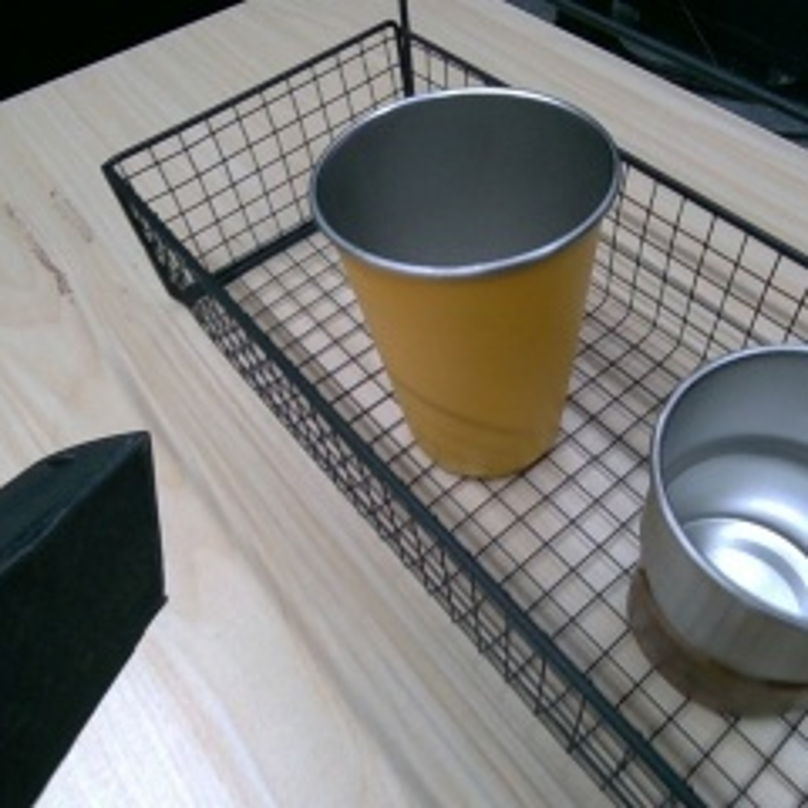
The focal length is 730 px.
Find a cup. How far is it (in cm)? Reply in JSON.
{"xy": [469, 176], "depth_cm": 24.6}
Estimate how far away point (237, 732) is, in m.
0.228
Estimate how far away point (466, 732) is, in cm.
22.3
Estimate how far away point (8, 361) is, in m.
0.328
